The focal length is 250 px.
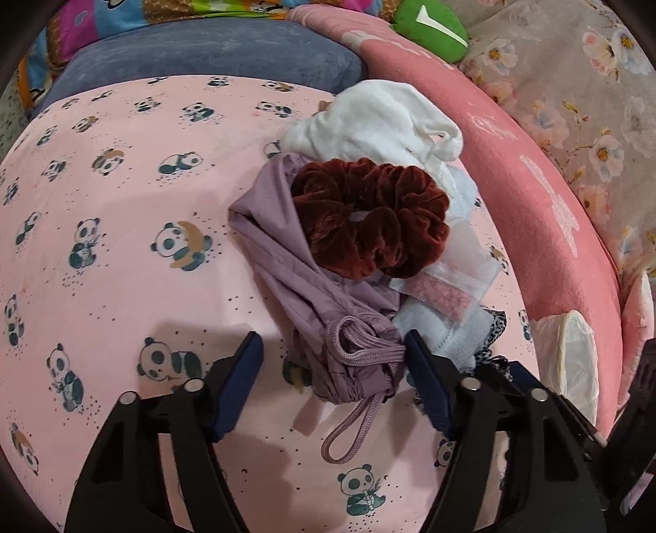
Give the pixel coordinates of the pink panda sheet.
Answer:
(122, 184)

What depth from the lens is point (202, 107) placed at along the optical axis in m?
0.175

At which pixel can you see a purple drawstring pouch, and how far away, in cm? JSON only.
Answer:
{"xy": [286, 262], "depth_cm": 11.0}

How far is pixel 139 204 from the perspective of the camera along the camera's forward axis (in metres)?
0.121

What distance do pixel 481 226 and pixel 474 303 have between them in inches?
6.78

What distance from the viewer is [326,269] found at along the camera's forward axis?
11.1cm

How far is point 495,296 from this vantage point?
0.203 metres

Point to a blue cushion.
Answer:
(213,49)

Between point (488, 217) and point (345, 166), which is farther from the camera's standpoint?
point (488, 217)

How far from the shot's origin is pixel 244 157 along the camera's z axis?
165 millimetres

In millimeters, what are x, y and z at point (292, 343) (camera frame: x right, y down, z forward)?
(-21, 38, 125)

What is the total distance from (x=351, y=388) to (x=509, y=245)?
39.8 cm

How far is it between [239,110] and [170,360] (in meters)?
0.210

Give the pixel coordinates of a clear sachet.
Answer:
(443, 287)

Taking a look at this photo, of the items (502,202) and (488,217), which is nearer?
(488,217)

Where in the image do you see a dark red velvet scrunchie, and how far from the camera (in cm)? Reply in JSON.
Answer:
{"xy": [369, 217], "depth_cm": 11.4}

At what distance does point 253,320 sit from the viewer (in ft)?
0.401

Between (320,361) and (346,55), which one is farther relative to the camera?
(346,55)

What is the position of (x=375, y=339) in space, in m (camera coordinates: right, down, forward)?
(0.018, 0.030, 0.104)

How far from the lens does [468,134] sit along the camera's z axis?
34.4 cm

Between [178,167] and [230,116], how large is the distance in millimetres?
76

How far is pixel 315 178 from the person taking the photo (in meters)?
0.121
